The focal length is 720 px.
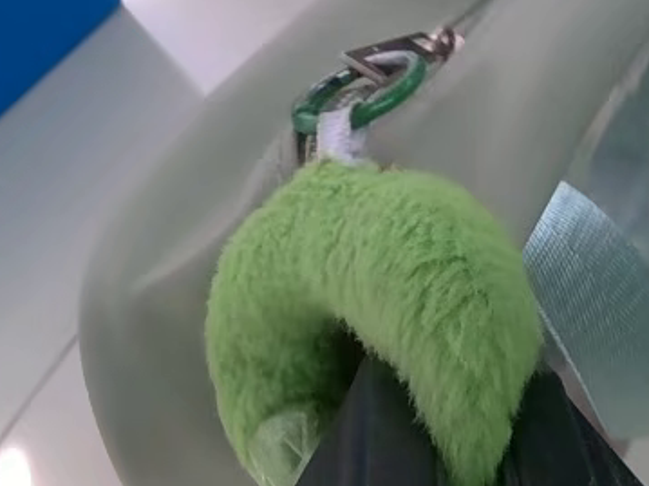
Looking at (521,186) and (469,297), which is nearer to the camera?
(469,297)

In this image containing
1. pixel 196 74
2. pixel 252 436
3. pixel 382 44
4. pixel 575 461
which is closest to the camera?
pixel 575 461

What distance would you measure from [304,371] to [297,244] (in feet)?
0.051

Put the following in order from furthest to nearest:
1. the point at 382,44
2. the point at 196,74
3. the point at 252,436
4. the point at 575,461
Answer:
the point at 196,74 > the point at 382,44 > the point at 252,436 > the point at 575,461

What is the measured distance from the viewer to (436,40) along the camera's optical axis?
0.408 feet

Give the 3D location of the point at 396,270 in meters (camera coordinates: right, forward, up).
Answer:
(0.007, 0.068, -0.003)

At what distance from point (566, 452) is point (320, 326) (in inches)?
1.17

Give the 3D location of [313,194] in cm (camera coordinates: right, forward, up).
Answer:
(-0.1, 8.0, 0.5)

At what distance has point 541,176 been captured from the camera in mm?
103

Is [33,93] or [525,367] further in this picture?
[33,93]

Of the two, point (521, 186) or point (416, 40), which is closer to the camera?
point (521, 186)

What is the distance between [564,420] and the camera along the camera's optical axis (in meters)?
0.066

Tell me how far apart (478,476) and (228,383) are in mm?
34

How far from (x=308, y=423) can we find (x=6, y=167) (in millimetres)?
431

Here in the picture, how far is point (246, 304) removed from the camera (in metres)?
0.082

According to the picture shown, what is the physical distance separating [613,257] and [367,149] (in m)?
0.044

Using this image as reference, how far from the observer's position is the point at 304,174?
0.276ft

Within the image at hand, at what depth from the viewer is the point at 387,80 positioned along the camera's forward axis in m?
0.114

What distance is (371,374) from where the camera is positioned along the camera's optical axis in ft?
0.231

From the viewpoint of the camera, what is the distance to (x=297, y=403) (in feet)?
0.276

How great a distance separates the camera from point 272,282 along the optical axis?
3.15 inches

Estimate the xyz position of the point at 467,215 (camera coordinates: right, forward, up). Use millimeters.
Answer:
(14, 70, 3)

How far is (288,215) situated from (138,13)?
1.702 feet
